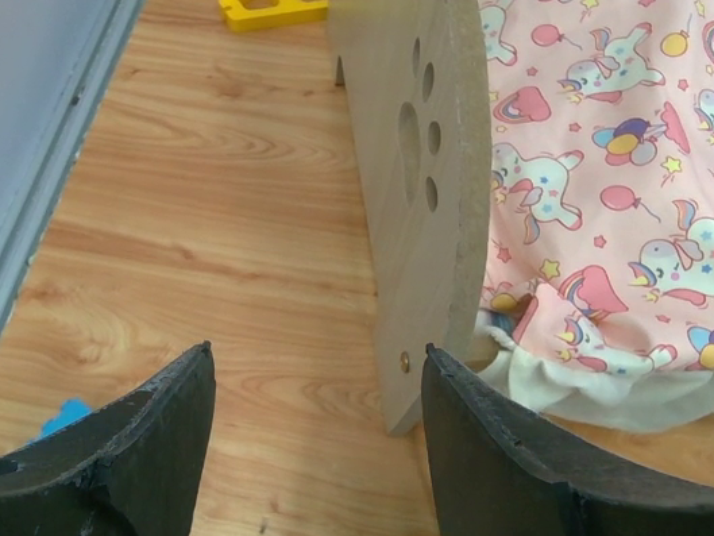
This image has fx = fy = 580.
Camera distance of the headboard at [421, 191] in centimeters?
26.7
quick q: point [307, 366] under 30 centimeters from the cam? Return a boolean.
false
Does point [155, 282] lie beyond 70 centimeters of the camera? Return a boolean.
false
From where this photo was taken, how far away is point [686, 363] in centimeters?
27.9
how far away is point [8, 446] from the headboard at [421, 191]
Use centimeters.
31.9
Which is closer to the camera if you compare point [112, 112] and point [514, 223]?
point [514, 223]
